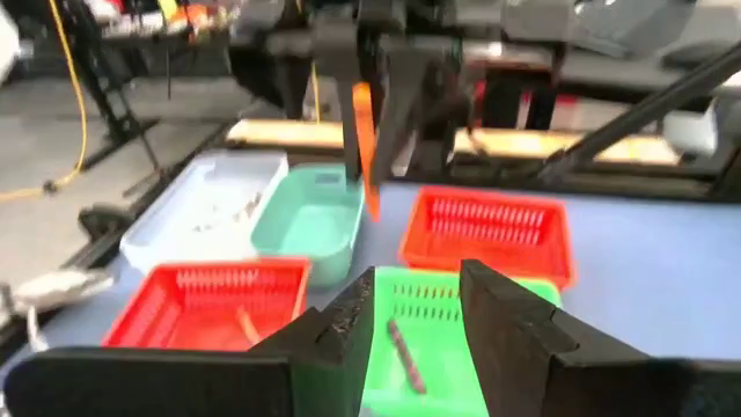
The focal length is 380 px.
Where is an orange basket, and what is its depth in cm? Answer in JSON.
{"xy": [505, 231], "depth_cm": 41.6}
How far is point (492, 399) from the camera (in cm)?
8.1
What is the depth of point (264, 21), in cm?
20.8
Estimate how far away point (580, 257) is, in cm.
39.8
